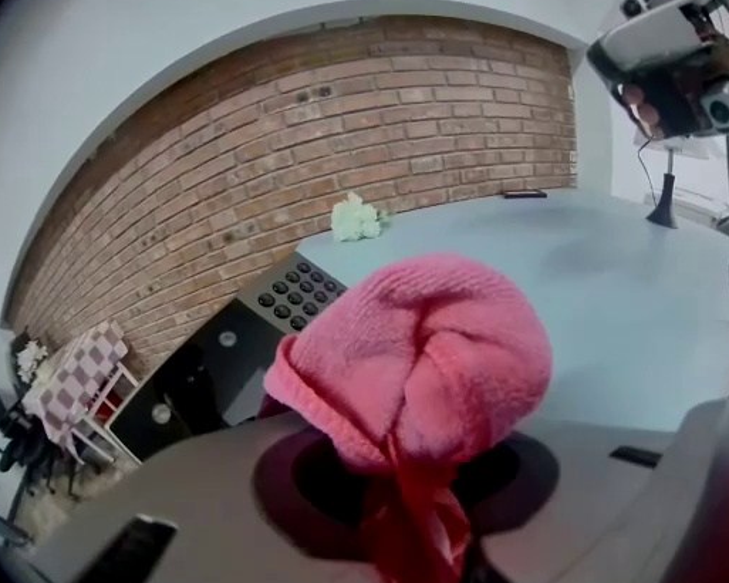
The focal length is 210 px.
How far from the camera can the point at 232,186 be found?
0.626 m

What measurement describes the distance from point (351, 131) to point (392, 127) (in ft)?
0.433

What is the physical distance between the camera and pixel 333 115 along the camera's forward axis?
1.826ft

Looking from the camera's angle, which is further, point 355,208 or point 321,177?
point 321,177

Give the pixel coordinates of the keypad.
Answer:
(297,297)

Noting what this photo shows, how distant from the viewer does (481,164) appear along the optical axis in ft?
2.120

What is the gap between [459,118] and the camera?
1.873 ft

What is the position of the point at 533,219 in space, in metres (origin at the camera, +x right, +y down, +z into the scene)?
(0.415, -0.182, 0.422)

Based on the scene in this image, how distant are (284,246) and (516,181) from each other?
92.8 centimetres

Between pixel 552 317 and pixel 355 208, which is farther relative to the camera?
pixel 355 208

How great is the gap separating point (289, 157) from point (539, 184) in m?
0.982

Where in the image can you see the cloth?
(422,360)

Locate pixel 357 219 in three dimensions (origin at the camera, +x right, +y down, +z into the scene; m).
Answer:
(-0.019, -0.174, 0.505)

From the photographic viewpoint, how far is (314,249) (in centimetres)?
56.3

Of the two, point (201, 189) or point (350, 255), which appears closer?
point (350, 255)

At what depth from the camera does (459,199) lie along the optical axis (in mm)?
706

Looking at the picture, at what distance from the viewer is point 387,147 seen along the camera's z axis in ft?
2.010

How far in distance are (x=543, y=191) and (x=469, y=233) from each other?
63.1cm

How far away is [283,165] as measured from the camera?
2.017ft
